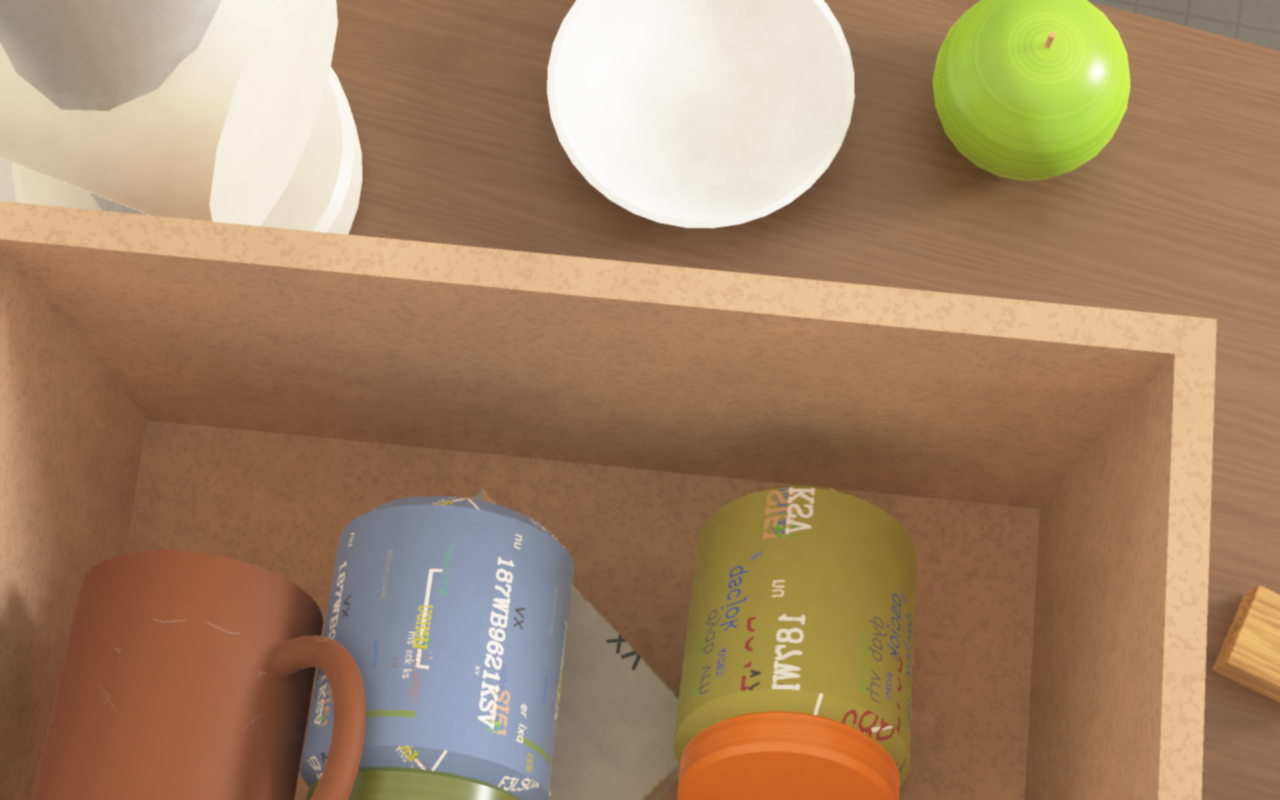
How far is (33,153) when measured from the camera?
74.9cm

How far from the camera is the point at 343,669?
66.3 cm

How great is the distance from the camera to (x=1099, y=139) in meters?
0.845

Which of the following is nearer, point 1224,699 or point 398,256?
point 398,256

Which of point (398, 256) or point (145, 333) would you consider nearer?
point (398, 256)

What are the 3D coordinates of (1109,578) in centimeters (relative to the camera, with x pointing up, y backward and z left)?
(-5.8, -70.4, -15.3)

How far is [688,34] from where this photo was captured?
35.49 inches

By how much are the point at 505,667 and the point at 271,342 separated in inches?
5.63

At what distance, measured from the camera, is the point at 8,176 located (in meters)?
0.888

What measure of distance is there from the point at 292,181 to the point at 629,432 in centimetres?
17.4

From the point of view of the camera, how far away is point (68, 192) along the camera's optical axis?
0.849 m

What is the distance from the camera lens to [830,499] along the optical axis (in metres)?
0.735

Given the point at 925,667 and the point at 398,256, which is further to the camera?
the point at 925,667

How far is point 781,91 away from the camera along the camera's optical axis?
894mm

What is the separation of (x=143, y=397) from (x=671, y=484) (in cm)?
20.7

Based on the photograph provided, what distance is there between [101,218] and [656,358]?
18.0 cm

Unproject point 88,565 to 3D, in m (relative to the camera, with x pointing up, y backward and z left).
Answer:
(-0.061, -0.792, 0.203)
